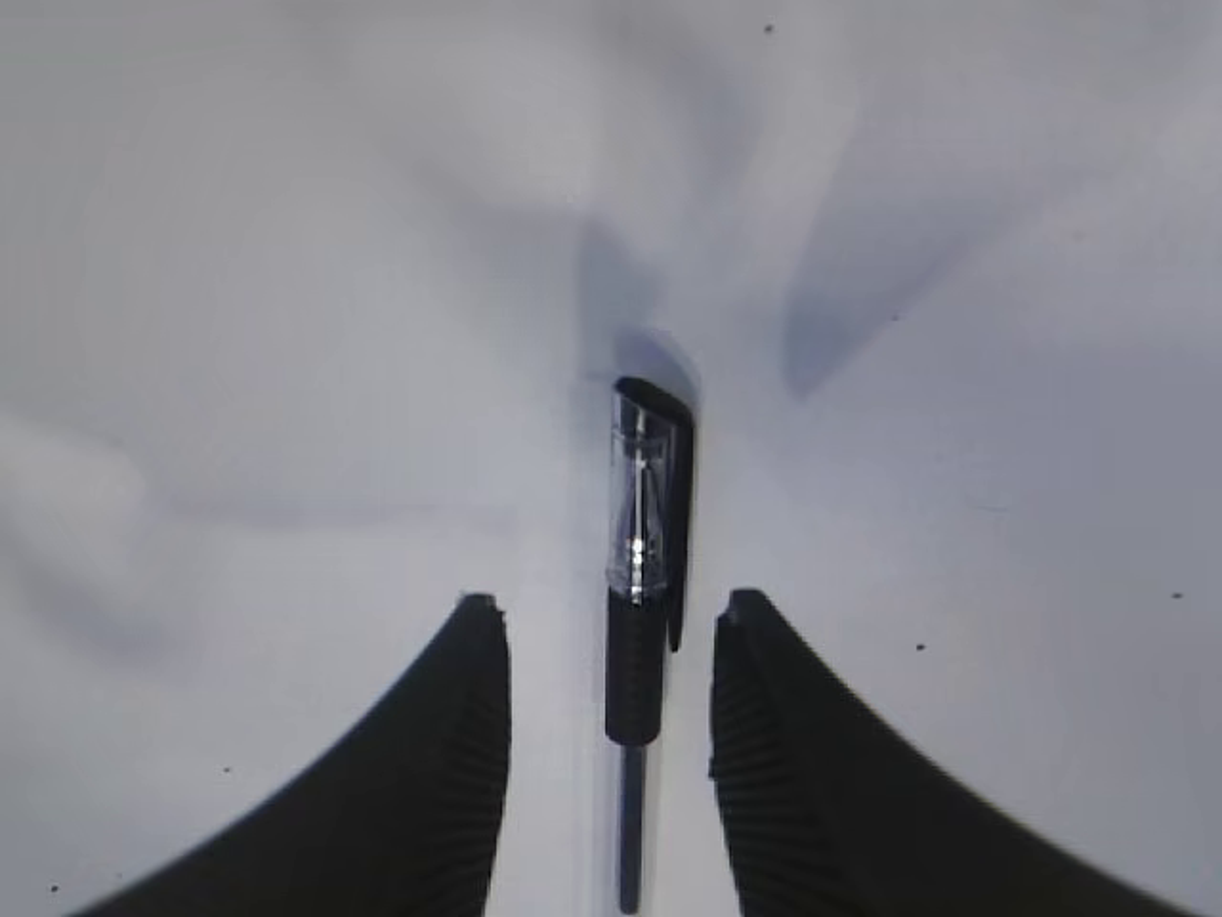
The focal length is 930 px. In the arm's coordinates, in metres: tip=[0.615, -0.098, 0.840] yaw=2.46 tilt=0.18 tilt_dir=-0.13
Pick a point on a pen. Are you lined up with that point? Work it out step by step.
Pen: at (644, 554)
Where the gripper would land: (632, 482)
Error right in the image: about 0.002 m
Error up in the image: about -0.012 m
Image right, in the arm's axes = (cos(yaw), sin(yaw)) = (cos(2.46), sin(2.46)) = (-0.777, 0.630)
Image up, in the arm's axes = (-sin(yaw), cos(yaw)) = (-0.630, -0.777)
Move = error right * image right + error up * image up = 0.002 * (-0.777, 0.630) + (-0.012) * (-0.630, -0.777) = (0.006, 0.011) m
New position = tip + move = (0.615, -0.098) + (0.006, 0.011) = (0.621, -0.087) m
Length of the move = sqrt(0.006^2 + 0.011^2) = 0.013 m
Lined up (within 0.02 m)? 0.013 < 0.02, so yes
